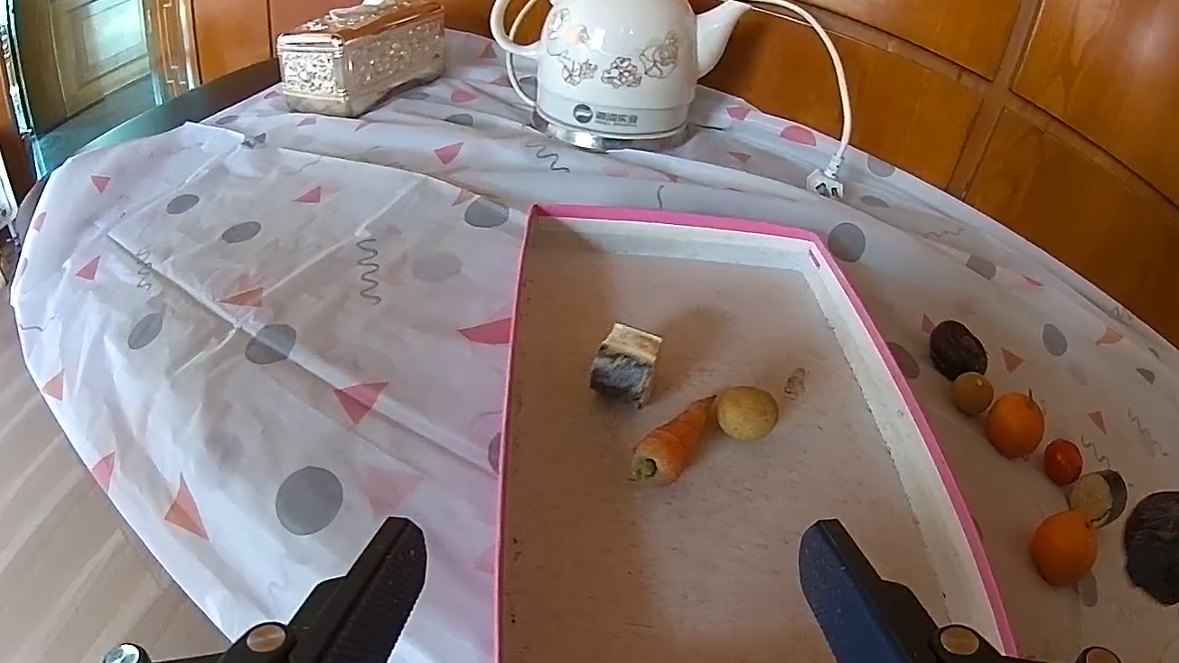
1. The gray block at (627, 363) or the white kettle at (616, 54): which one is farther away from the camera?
The white kettle
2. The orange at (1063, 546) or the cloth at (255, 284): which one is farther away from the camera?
The cloth
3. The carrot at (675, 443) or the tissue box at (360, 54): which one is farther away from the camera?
The tissue box
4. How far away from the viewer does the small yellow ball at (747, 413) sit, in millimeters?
234 mm
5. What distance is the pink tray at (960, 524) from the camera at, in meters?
0.197 m
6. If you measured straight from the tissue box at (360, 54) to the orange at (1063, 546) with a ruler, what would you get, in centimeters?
68.2 cm
